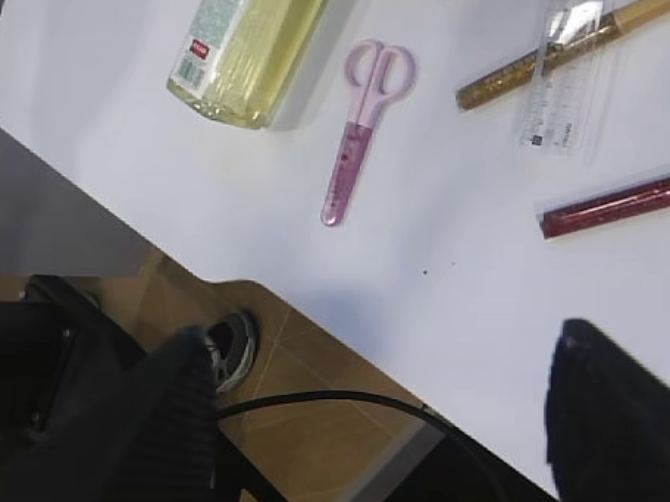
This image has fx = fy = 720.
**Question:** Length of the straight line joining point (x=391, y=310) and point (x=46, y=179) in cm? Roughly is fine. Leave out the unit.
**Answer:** 105

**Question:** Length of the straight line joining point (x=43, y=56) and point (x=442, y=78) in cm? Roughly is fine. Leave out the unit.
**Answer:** 45

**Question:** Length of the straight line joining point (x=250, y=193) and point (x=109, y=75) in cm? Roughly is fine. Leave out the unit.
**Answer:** 21

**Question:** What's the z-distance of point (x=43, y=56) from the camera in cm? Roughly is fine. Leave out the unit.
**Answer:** 71

